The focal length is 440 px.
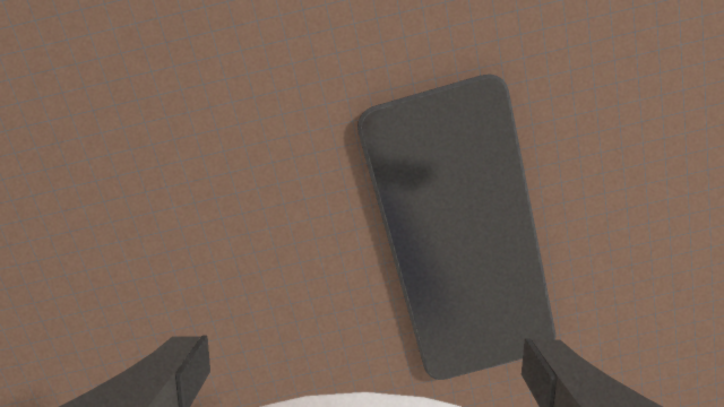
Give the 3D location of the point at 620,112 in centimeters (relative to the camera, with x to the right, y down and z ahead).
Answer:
(12.4, -4.4, 21.1)

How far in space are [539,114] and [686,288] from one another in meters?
0.127

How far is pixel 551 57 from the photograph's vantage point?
0.669 ft

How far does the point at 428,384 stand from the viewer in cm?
24.2

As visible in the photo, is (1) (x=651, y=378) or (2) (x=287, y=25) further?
(1) (x=651, y=378)

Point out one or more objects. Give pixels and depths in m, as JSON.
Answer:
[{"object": "phone", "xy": [459, 223], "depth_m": 0.213}]

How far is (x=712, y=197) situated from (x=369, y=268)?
0.582 ft

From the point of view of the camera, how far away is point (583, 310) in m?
0.235

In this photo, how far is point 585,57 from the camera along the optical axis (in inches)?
8.05

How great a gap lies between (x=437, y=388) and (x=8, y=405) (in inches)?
9.12

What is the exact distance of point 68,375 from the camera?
0.233 meters

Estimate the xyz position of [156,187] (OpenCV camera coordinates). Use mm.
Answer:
(-99, -8, 211)

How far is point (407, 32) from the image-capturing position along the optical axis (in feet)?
0.653

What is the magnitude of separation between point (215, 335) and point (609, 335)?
8.33 inches

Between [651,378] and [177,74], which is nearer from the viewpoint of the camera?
[177,74]

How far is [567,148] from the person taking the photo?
21.4 cm

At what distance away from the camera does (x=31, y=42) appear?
0.194 meters
